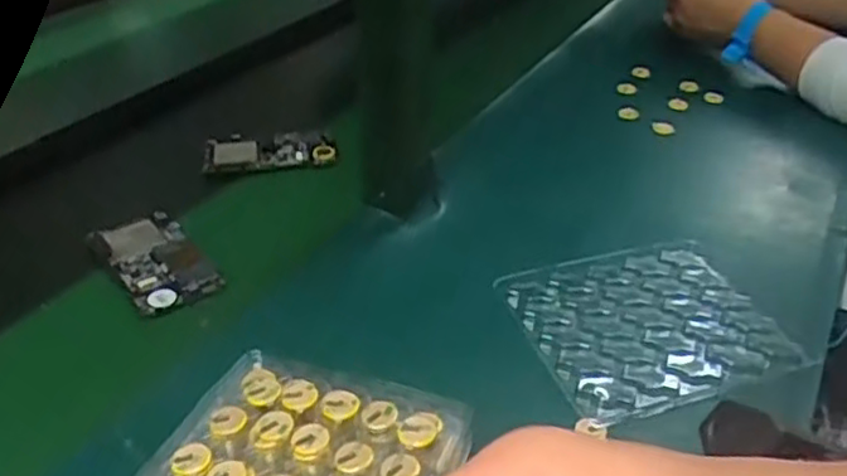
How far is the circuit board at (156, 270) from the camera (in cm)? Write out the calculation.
Endpoints: (86, 239), (225, 284)
Actual size ≈ 11.2 cm
Size in the image = √((225 - 86)² + (284 - 239)²) = 146 px
Focal length ≈ 780 px
Depth = focal length · actual size / size in the image = 780 · 11.2 / 146 = 59.8 cm
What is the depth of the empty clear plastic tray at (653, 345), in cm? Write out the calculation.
Endpoints: (494, 283), (812, 363)
Actual size ≈ 22.4 cm
Size in the image = √((812 - 494)² + (363 - 283)²) = 328 px
Depth = focal length · actual size / size in the image = 780 · 22.4 / 328 = 53.3 cm
